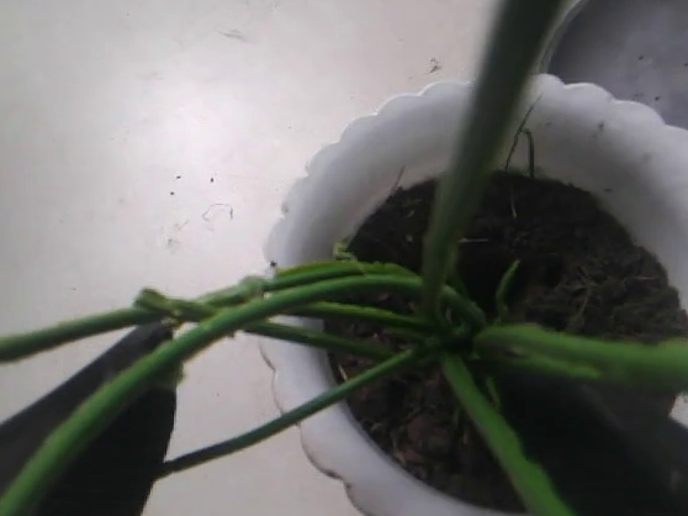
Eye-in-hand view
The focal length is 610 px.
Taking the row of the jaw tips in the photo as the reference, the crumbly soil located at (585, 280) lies above it.
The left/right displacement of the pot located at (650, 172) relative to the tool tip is 3 in to the right.
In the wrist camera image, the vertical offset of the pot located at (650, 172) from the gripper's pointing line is 1 in up.
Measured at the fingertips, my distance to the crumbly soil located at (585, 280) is 3 in.
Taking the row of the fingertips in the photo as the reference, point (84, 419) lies below it.
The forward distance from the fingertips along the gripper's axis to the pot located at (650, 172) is 2 in.
